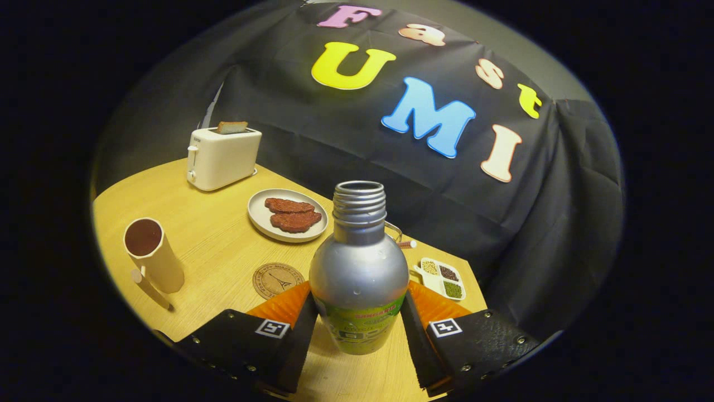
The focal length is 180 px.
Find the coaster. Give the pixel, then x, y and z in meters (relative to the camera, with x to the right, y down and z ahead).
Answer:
(277, 280), at (-0.125, 0.123, 0.233)

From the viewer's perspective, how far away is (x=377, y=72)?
493mm

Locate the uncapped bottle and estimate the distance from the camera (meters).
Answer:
(358, 273), 0.087 meters

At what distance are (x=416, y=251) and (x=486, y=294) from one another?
504 millimetres

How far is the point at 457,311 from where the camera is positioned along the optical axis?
81 mm

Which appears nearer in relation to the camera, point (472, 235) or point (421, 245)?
point (421, 245)

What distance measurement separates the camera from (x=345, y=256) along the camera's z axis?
9.1 cm

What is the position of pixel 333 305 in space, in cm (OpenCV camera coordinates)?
(-1.6, 6.4, 9.0)

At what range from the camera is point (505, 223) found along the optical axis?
65.0cm

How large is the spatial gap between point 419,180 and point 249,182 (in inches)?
22.88

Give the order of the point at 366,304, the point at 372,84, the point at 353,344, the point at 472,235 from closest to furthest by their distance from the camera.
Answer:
the point at 366,304, the point at 353,344, the point at 372,84, the point at 472,235

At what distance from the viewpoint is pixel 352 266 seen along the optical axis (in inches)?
3.48

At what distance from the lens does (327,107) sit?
57.4 centimetres

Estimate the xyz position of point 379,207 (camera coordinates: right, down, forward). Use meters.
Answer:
(0.009, -0.001, 0.090)

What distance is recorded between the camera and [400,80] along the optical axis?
0.51 metres

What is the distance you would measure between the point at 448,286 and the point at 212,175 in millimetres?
696

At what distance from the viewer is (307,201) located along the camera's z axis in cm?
49.4

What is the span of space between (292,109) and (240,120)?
285 mm

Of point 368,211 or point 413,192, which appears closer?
point 368,211
